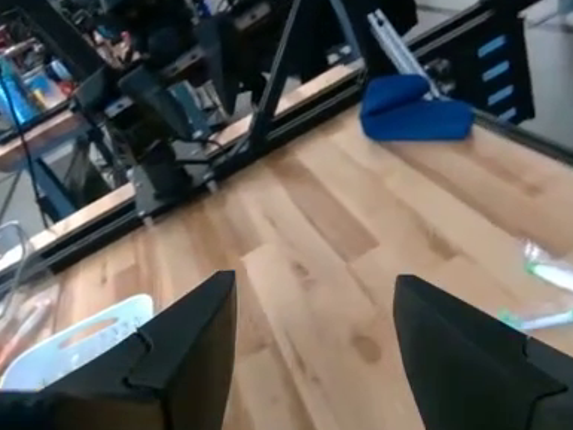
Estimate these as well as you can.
How far is the point at (344,159) from me, looking through this camera? Report lengths in centimeters. No need to be exact. Leave out the unit.
Answer:
63
From the camera, how far is the point at (482,30)? Report lengths in centimeters. No need to be exact. Leave out the unit.
Answer:
74
please estimate depth for the point at (168,15)
Report lengths in centimeters. No need to be exact. Leave out the unit.
Answer:
40
Could you work out the distance between the point at (459,383) and the point at (344,159)? Report lengths in centimeters. No need to be exact. Leave out the unit.
Answer:
57
camera-to-point at (351,195) minus camera-to-point at (359,398)? Report lengths in centimeters. No need to be exact. Leave out the unit.
Answer:
21
Order the point at (347,104) and the point at (459,383) by distance to the camera: which is closest?
Answer:
point at (459,383)
